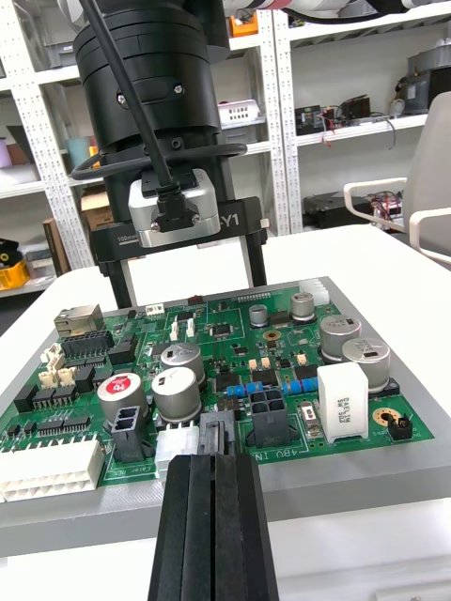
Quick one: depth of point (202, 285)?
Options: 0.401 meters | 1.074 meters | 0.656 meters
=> 0.656 meters
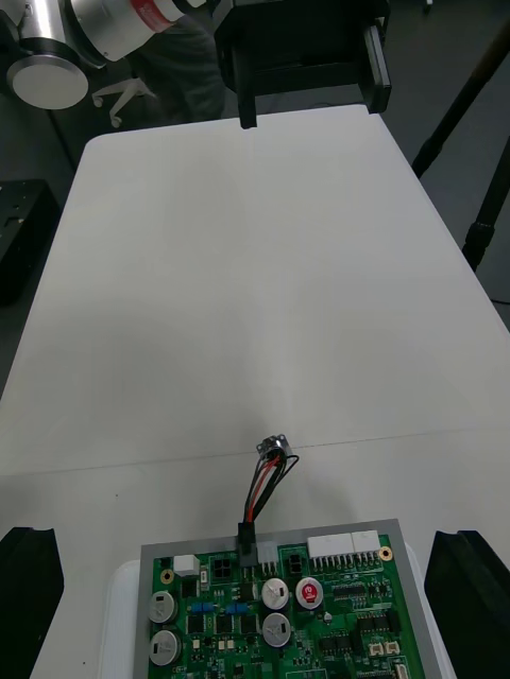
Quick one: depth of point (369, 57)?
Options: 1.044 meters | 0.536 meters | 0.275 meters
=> 0.275 meters
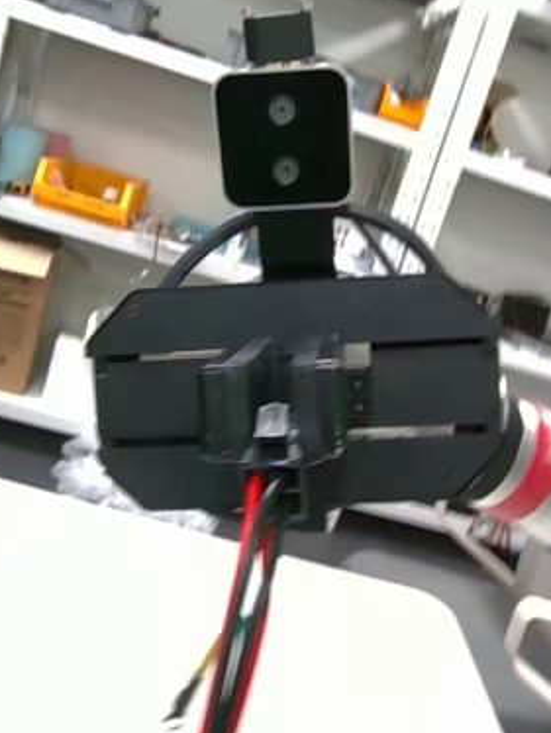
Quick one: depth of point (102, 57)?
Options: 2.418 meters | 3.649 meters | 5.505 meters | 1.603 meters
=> 2.418 meters
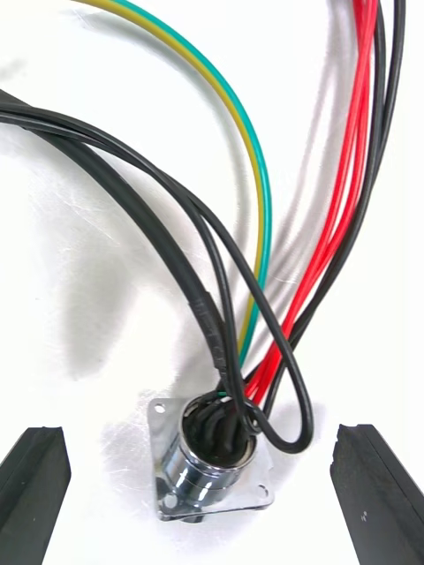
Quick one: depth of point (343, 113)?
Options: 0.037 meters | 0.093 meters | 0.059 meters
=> 0.093 meters
